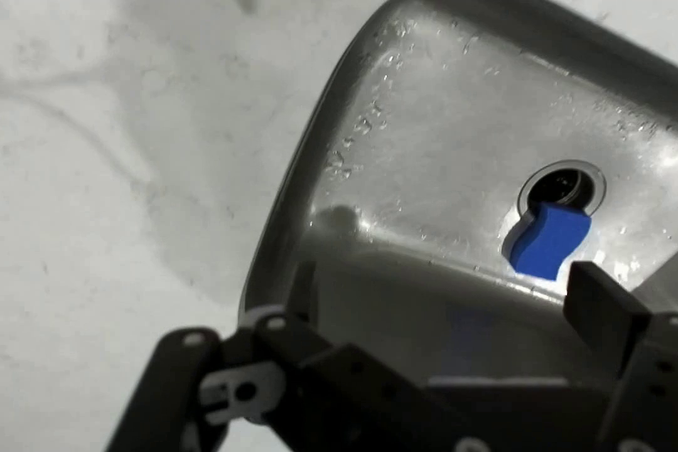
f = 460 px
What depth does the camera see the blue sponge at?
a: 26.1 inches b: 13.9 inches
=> a
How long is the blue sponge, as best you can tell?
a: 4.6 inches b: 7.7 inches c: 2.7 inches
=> a
